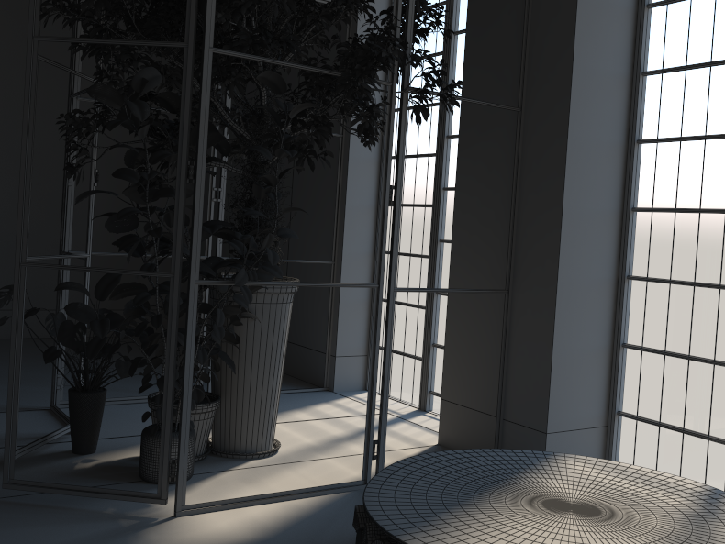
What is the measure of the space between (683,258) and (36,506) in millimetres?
3717

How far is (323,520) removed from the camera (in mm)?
4038

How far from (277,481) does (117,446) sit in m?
1.16

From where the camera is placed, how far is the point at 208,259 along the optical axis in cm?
496

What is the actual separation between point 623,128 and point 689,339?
52.8 inches

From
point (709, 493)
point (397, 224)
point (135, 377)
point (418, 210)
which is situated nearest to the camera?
point (709, 493)

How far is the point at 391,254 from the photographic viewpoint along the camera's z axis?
4555 millimetres

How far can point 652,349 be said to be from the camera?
485 centimetres

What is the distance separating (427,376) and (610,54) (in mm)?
2955

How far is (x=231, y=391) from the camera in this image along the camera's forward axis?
4.99m

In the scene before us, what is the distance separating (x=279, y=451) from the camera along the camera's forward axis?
521cm

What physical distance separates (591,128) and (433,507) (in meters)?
2.63

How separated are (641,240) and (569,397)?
3.46ft

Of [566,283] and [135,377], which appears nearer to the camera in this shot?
[566,283]

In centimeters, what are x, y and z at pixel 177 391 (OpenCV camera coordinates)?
(-103, 66, 456)

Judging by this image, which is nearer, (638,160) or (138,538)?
(138,538)

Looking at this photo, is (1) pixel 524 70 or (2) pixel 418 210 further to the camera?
(2) pixel 418 210

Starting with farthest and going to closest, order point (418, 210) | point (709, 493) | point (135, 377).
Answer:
1. point (135, 377)
2. point (418, 210)
3. point (709, 493)

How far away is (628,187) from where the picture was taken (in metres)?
4.99

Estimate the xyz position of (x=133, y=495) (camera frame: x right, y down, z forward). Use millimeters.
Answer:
(-1103, 1078, 3978)

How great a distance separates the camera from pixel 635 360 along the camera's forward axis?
16.3ft

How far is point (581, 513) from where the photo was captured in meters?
3.25

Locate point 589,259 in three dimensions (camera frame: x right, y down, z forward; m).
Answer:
(1.37, -0.08, 4.89)
